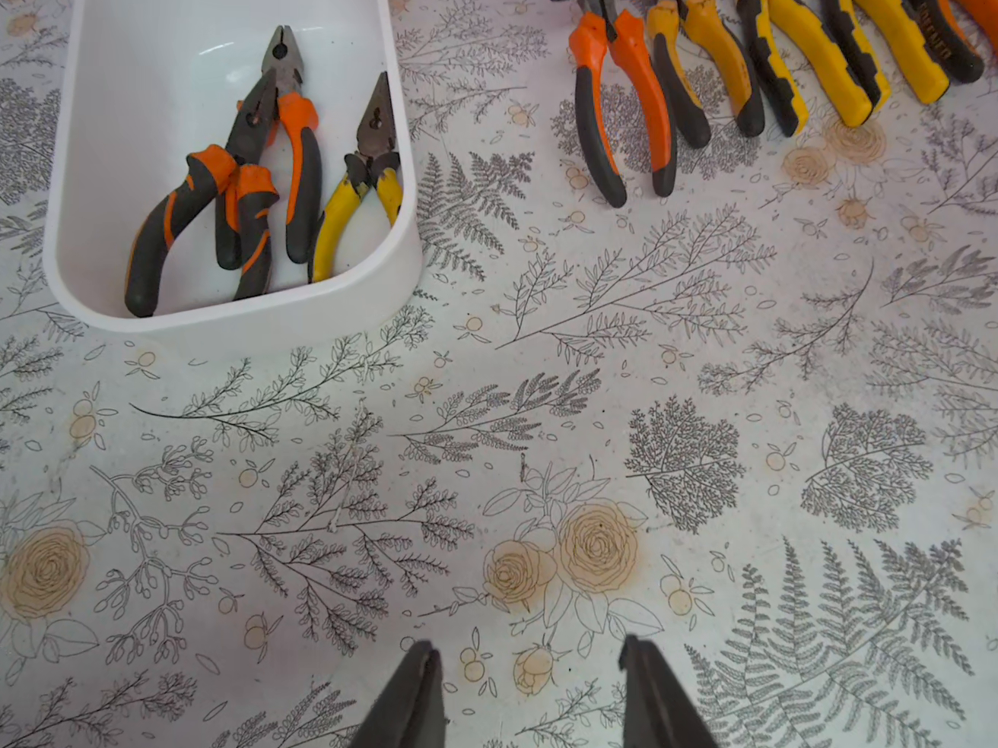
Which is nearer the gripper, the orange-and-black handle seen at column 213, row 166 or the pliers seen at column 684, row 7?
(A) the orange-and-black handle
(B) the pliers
A
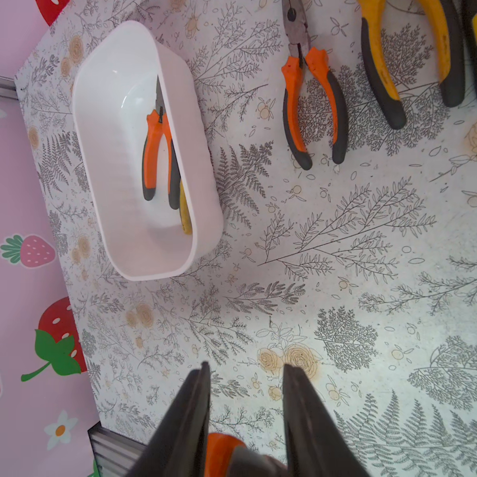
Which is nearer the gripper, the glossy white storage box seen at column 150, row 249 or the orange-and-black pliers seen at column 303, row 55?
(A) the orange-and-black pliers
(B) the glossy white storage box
A
